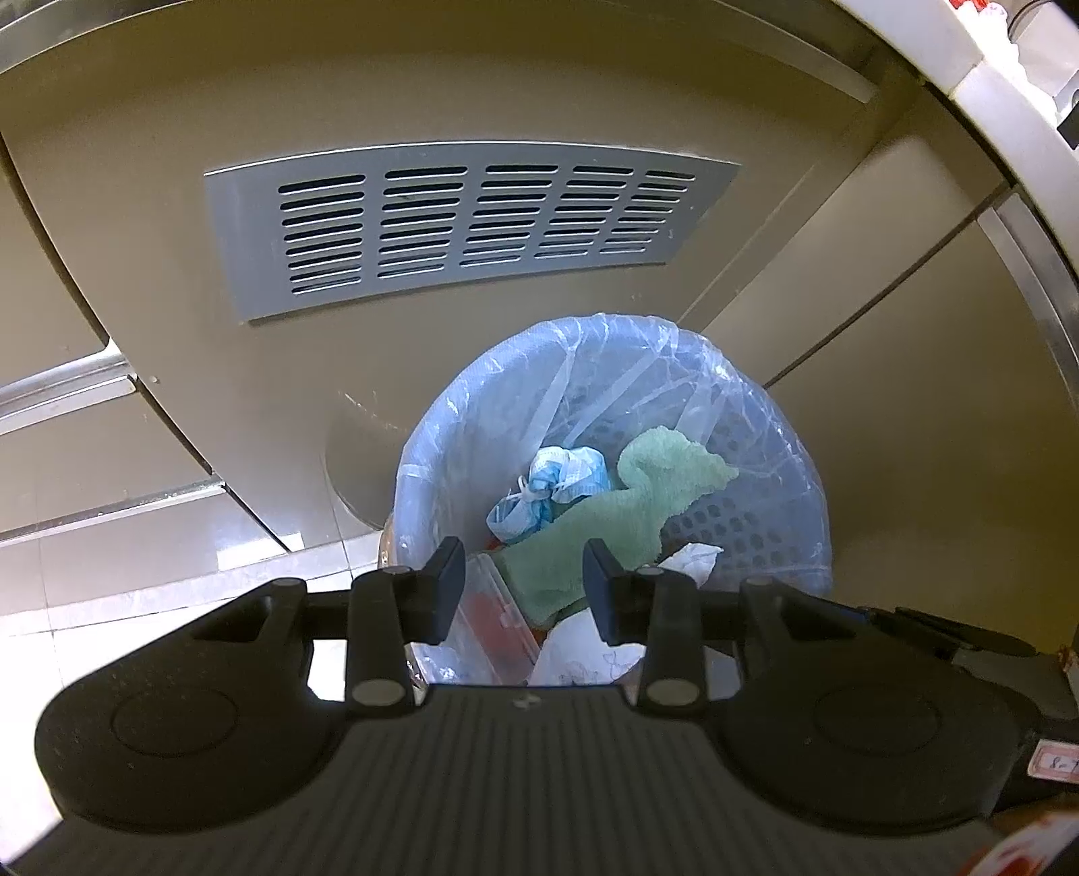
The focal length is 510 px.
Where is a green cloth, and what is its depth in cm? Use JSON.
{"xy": [665, 472], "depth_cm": 32.3}
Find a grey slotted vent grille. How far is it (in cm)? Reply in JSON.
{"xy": [350, 223], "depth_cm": 16.8}
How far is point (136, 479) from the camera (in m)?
0.273
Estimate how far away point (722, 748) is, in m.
0.048
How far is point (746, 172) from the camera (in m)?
0.212
